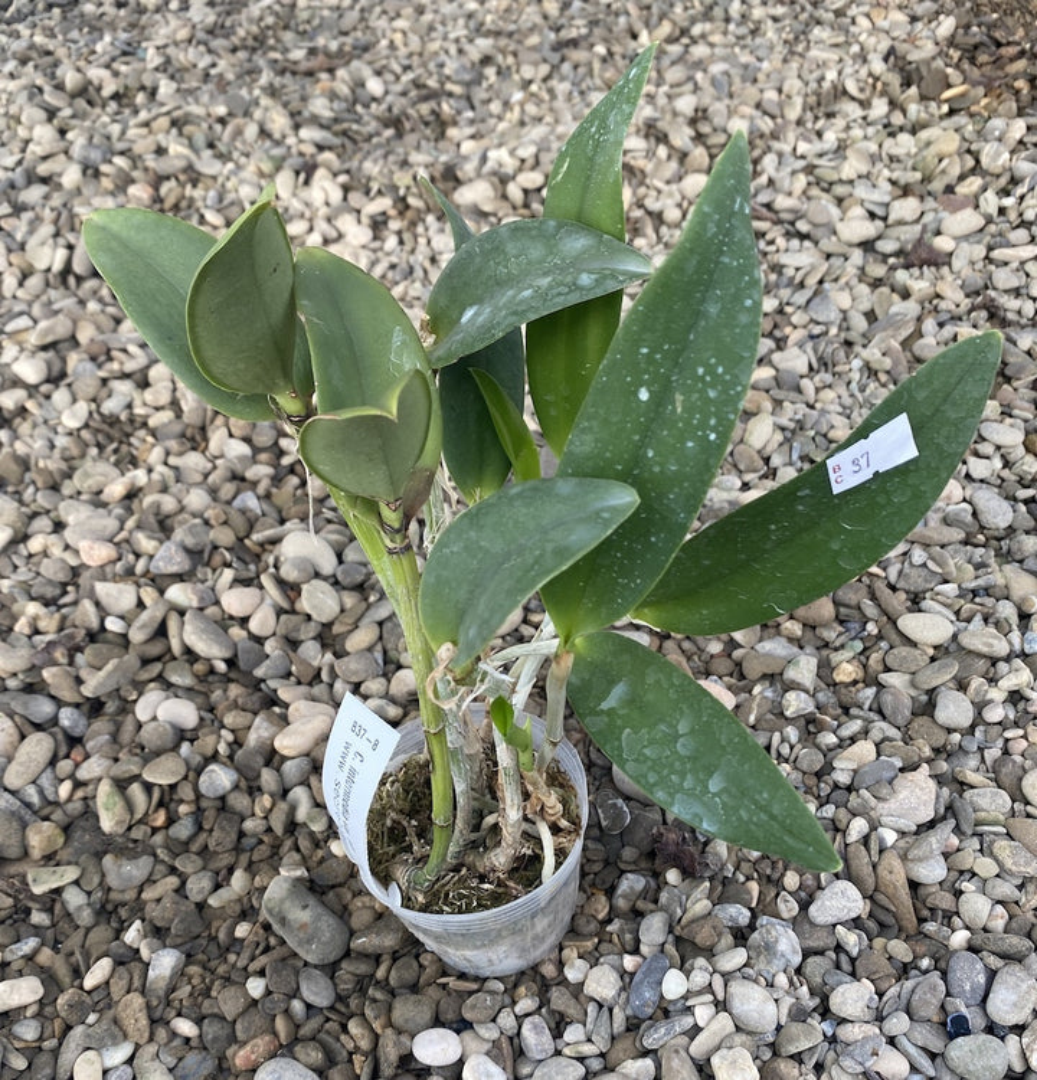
- distance camera the pebble at pixel (304, 922)
I need it in centimetres. Round it. Answer in a sentence.
- Looking through the camera, the pebble at pixel (304, 922) is about 78 cm away.
- Could you estimate how far the clear plastic pot at pixel (496, 925) is from the camera in centimetres? Round it. Answer in a sentence.
- From where the picture was taken, the clear plastic pot at pixel (496, 925) is about 70 cm away.
- Which is closer to the camera if you compare the white plastic tag at pixel (356, 776) and the brown pebble at pixel (896, 890)? Answer in a sentence.
- Between the white plastic tag at pixel (356, 776) and the brown pebble at pixel (896, 890), the lens is nearest to the white plastic tag.
- How far is the white plastic tag at pixel (356, 776) to the brown pebble at pixel (896, 890) in centimetres? Round it. Answer in a sentence.
- As the crow flies, the white plastic tag at pixel (356, 776) to the brown pebble at pixel (896, 890) is 29 cm.
- How far does the camera sit from the waxy leaf at pixel (669, 402) in centimetres? Round it. Answer in a sentence.
- From the lens, the waxy leaf at pixel (669, 402) is about 56 cm away.
